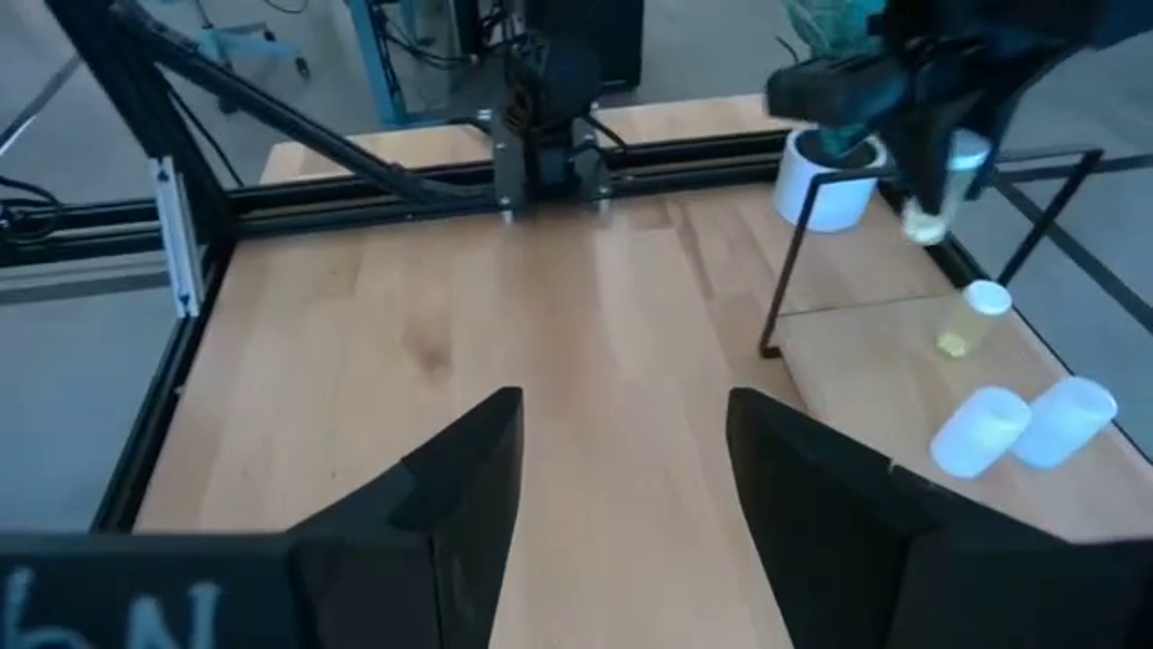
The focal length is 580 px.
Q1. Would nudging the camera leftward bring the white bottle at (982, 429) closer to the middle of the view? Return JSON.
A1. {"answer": "no"}

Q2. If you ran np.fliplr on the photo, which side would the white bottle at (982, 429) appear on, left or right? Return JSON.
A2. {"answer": "left"}

